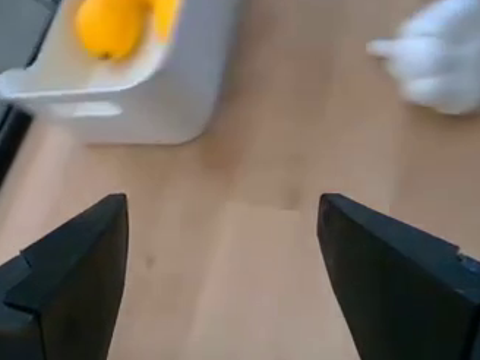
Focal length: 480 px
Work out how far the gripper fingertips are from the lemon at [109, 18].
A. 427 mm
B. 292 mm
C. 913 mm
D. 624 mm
B

